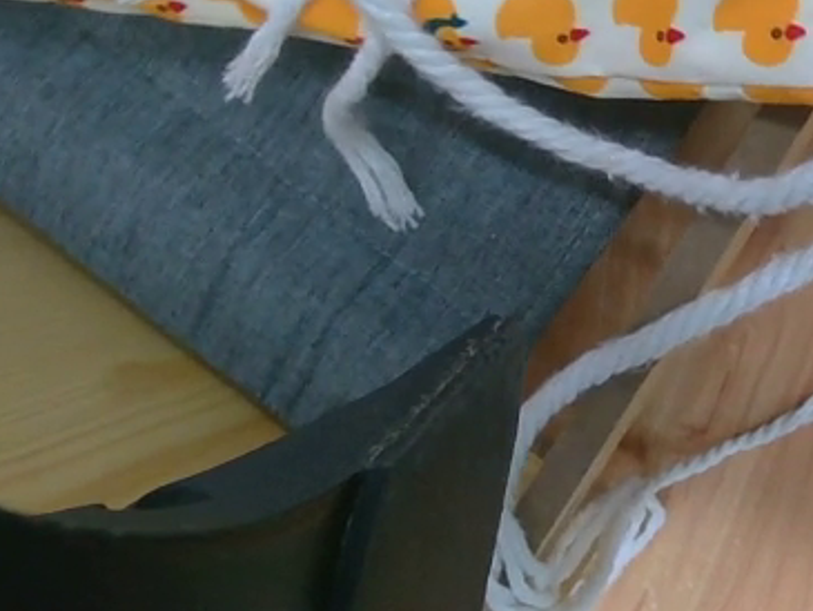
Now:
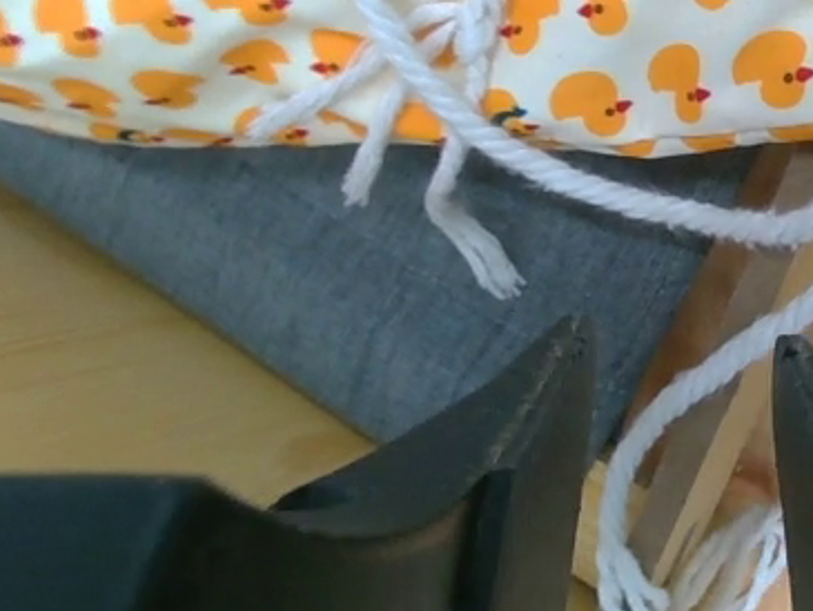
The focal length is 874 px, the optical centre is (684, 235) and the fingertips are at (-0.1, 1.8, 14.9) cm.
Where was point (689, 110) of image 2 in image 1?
[656, 51]
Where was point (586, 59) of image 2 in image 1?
out of view
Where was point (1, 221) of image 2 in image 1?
out of view
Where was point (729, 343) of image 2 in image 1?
[670, 314]
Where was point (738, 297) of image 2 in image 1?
[672, 263]
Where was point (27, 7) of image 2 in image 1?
out of view
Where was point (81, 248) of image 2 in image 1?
out of view
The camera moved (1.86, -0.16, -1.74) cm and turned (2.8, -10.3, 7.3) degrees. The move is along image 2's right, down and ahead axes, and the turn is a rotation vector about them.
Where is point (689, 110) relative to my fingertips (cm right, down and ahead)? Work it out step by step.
Same point in image 1: (656, 51)
Lens distortion: small
Without the rotation = (656, 51) rotated by (-2.8, 10.3, -7.3) degrees = (793, 89)
Shift in x = 793 - 689 = 104 px
Pixels from centre = 793 - 684 = 109 px
Depth = (focal length * move right - pixels from centre * move ahead) / shift = (874 * 1.86 - 109 * (-1.74)) / 104 = (1625.64 - (-189.66)) / 104 = 1815.3 / 104 = 17.5 cm
Right of the camera = (x - centre x) * depth / focal length = (689 - 684) * 17.5 / 874 = 0.1 cm
Down from the camera = (y - centre y) * depth / focal length = (110 - 235) * 17.5 / 874 = -2.5 cm
From the fingertips = (right, down, depth) - fingertips = (0.1, -2.5, 17.5) - (-0.1, 1.8, 14.9) = (0.2, -4.3, 2.6) cm
Would the fingertips close on that exact spot? no
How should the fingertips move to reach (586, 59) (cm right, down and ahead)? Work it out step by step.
Same point in image 1: out of view, so can't triangulate
Depth by eye ~ 17.8 cm
Right of the camera = (x - centre x) * depth / focal length = (586 - 684) * 17.8 / 874 = -2.0 cm
Down from the camera = (y - centre y) * depth / focal length = (59 - 235) * 17.8 / 874 = -3.6 cm
From the fingertips = (right, down, depth) - fingertips = (-2.0, -3.6, 17.8) - (-0.1, 1.8, 14.9) = (-1.9, -5.4, 2.9) cm
Would the fingertips close on that exact spot? no
